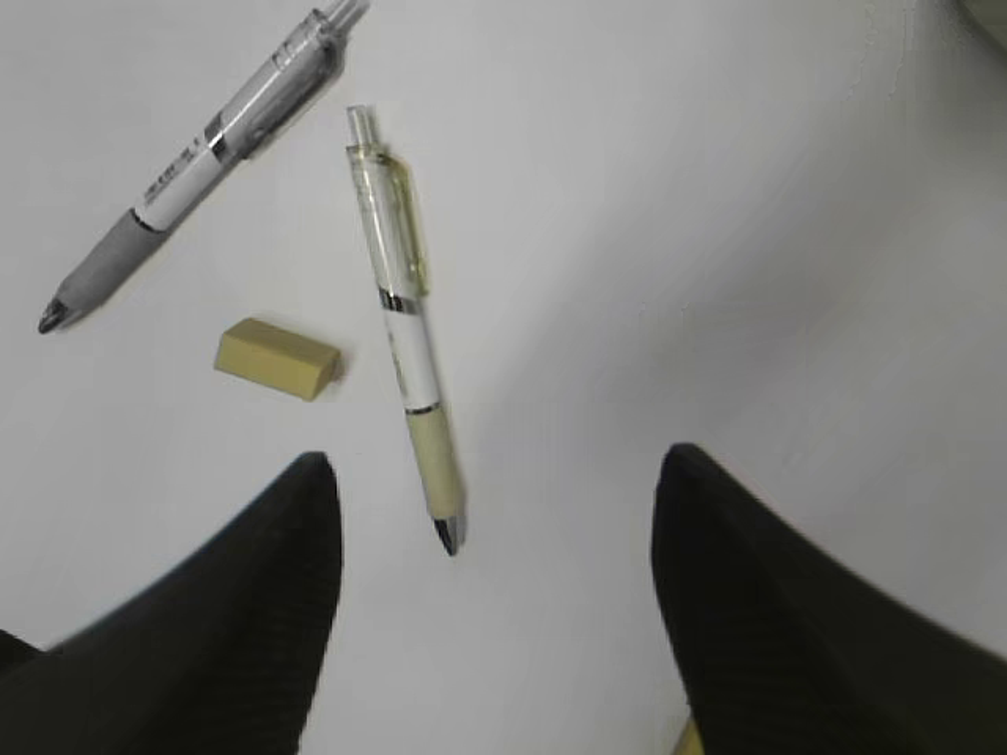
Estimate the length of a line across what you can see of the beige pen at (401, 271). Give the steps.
True span ≈ 14.8 cm
Edges: (366, 107), (460, 547)
Span in pixels = √((460 − 366)² + (547 − 107)²) = 450 px
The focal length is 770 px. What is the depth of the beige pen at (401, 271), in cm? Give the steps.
Distance = focal length × true span / span in pixels = 770 × 14.8 / 450 = 25.3 cm
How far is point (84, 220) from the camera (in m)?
0.245
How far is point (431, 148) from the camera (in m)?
0.232
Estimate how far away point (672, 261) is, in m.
0.236
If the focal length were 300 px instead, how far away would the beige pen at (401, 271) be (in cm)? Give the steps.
Distance = focal length × true span / span in pixels = 300 × 14.8 / 450 = 9.9 cm
